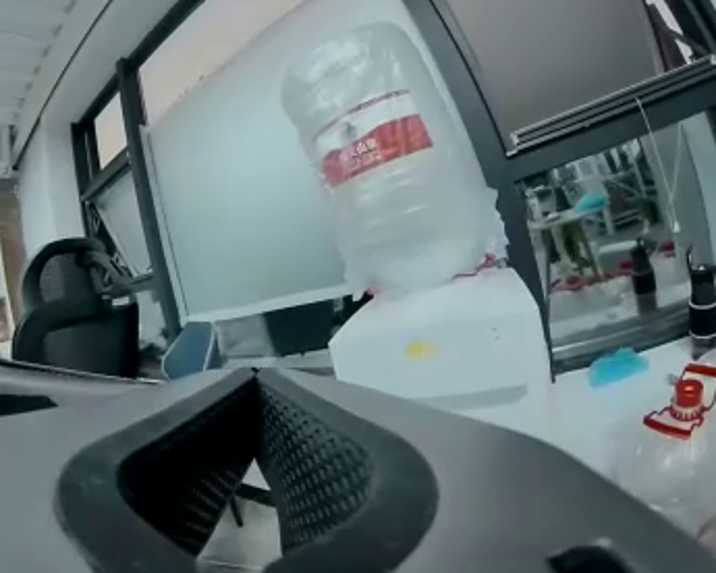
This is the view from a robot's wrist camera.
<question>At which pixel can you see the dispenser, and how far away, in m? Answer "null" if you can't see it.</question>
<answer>(447,335), 0.4 metres</answer>
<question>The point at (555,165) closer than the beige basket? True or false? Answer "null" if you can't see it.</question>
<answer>null</answer>
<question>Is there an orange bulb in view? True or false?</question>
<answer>False.</answer>
